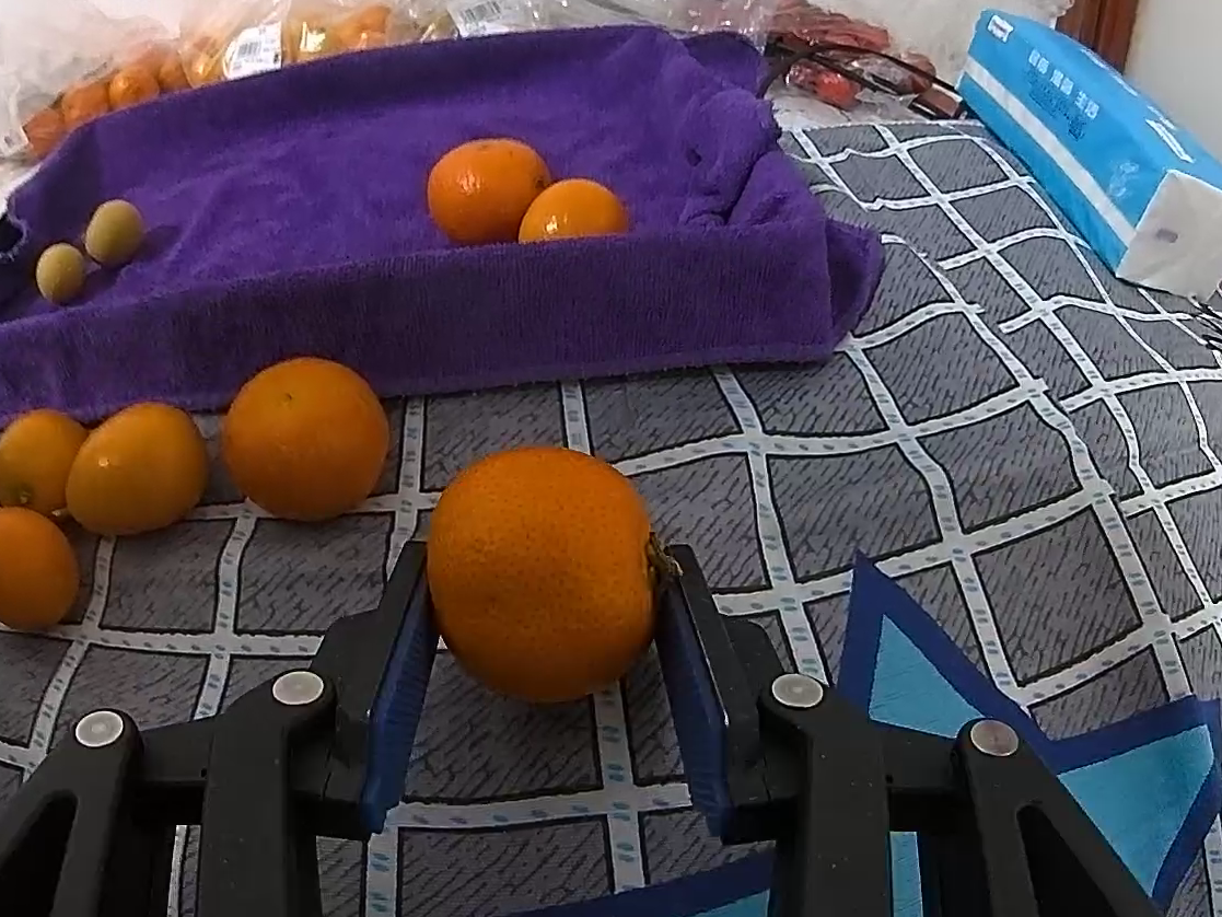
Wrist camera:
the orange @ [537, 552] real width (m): 0.04
